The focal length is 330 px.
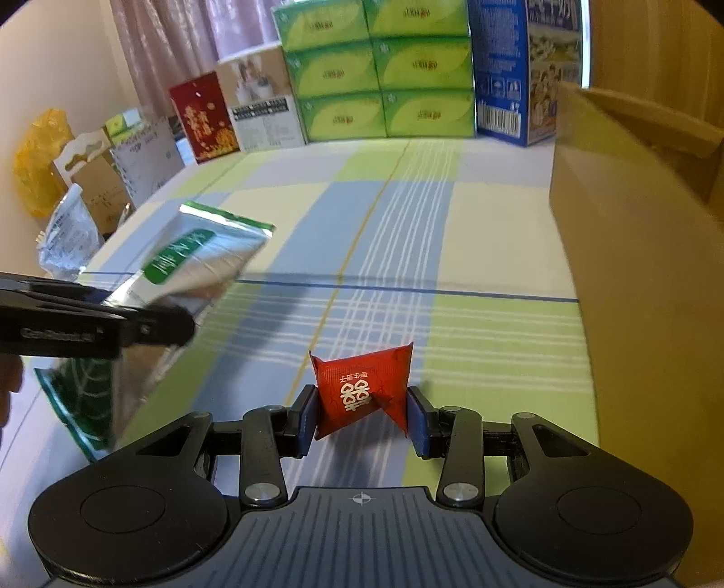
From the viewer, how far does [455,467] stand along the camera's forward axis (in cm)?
6.6

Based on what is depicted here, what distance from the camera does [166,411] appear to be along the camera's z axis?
0.205 meters

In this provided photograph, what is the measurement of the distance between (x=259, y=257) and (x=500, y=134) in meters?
0.380

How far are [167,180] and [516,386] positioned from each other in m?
1.403

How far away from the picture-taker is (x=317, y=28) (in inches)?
13.63

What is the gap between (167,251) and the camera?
0.597ft

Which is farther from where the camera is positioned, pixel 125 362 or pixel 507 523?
pixel 125 362

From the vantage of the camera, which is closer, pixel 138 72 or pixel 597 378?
pixel 597 378

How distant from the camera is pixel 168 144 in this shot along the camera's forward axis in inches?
43.38

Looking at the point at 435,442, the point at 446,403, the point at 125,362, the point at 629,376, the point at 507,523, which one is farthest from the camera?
the point at 446,403

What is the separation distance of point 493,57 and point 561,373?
1.367 ft

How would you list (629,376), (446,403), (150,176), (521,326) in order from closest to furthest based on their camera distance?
(629,376)
(446,403)
(521,326)
(150,176)

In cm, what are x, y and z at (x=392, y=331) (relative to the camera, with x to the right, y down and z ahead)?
(2.1, 1.3, 22.5)

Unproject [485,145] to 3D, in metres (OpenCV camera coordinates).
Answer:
(0.177, -0.238, 0.417)

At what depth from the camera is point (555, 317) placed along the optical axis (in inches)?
8.21

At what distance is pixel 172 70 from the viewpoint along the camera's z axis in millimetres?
1209

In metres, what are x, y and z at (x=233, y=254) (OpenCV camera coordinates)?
(-0.083, -0.038, 0.209)

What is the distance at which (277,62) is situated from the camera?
39.6 cm

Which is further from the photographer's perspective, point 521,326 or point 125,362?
point 521,326

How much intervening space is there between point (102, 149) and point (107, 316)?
5.207ft

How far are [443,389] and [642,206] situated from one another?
0.146 metres

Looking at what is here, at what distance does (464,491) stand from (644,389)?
110 millimetres

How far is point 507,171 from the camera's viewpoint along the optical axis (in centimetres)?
35.6
